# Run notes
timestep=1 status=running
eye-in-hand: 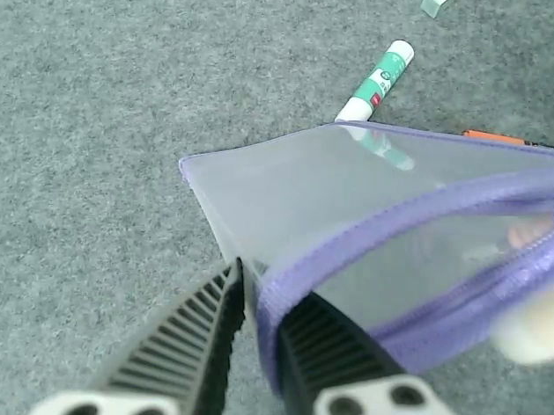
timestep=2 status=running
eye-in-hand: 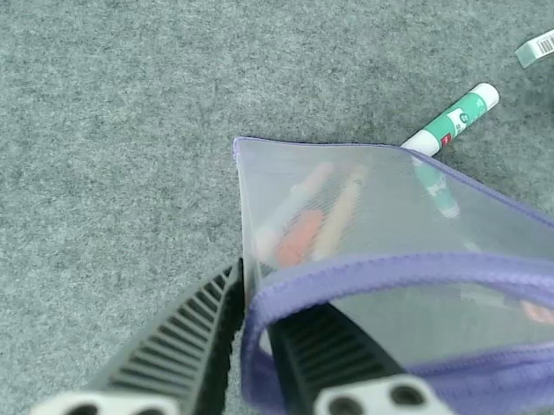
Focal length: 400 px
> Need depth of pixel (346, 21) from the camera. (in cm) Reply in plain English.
31.0 cm from the camera.
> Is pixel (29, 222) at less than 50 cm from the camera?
yes
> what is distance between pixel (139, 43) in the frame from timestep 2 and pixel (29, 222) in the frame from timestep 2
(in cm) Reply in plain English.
15.4 cm or so.
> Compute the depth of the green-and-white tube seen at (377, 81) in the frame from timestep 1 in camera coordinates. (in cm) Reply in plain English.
I'd say 29.5 cm.
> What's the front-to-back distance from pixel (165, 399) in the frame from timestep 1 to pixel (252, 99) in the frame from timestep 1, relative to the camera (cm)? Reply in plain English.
Pixel (252, 99) in the frame from timestep 1 is 23.6 cm farther back.
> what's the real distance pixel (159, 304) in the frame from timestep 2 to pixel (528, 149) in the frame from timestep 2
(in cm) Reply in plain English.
About 29.5 cm.
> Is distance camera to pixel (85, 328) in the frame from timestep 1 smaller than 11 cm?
no
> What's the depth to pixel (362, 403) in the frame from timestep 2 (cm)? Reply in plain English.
Maybe 7.3 cm.
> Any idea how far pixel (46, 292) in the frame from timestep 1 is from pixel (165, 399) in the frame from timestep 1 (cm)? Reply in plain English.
It comes to 24.8 cm.
